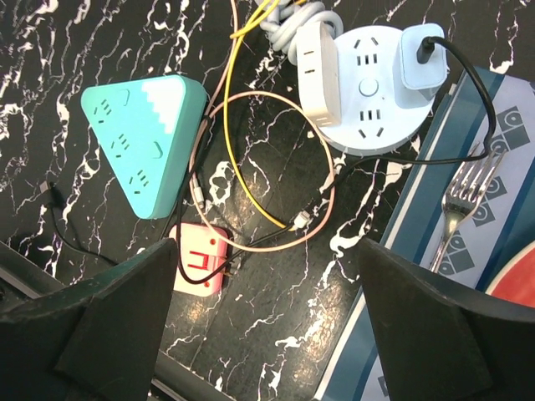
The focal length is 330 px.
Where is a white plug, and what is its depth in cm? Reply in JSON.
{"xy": [316, 48], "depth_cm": 21.3}
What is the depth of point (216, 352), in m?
0.315
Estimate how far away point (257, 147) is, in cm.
31.2
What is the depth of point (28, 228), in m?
0.382
